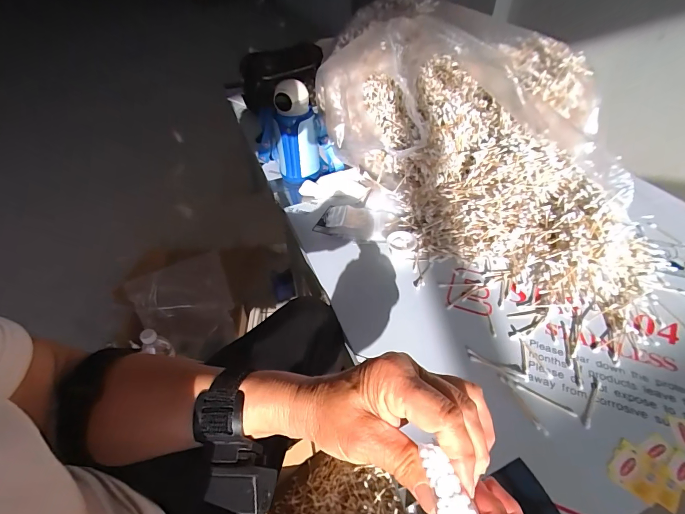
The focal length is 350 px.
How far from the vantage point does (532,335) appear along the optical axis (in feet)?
1.696

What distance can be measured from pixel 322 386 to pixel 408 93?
602mm

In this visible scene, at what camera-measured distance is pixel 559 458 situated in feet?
1.327

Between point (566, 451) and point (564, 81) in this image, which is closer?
point (566, 451)

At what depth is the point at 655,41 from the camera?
1.119 metres

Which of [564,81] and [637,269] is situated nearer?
[637,269]

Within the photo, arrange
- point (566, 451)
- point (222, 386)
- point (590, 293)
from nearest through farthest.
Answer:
point (222, 386) < point (566, 451) < point (590, 293)

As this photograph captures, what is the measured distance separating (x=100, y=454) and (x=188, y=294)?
2.802ft

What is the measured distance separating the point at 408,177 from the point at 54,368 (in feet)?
2.197

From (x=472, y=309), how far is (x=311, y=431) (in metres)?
0.398

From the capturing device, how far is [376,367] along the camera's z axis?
0.707 feet

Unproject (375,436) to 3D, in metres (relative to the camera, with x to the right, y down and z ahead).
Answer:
(0.019, 0.105, 0.205)

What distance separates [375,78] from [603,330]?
0.607 meters

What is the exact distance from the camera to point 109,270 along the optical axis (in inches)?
52.65

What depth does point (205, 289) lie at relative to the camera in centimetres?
107.5

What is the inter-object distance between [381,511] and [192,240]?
115.1 centimetres

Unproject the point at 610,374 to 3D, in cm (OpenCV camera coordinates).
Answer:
(36.4, 15.9, 47.4)

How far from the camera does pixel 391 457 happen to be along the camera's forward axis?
0.204 metres

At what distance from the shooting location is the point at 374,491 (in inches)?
28.31

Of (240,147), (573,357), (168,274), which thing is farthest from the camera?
(240,147)

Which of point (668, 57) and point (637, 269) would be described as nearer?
point (637, 269)

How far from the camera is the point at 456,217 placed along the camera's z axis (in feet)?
2.180

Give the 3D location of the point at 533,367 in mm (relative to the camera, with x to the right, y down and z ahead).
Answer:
(263, 153, 483)
